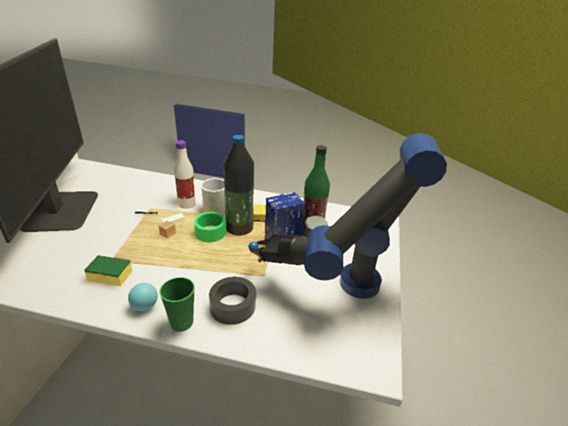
The straight-line distance between the mug located at column 213, row 198 and the spot at pixel column 125, row 344 is 39.9 in.
Between the cube located at column 166, row 229 and the bottle located at column 316, row 188, the distance is 18.2 in.
Measured in 3D, the distance from the spot at pixel column 182, row 266 to the sponge located at column 109, row 270 is 7.1 in.
The spot at pixel column 313, row 287 and the spot at pixel column 221, row 398 sit about 34.9 in from each other.
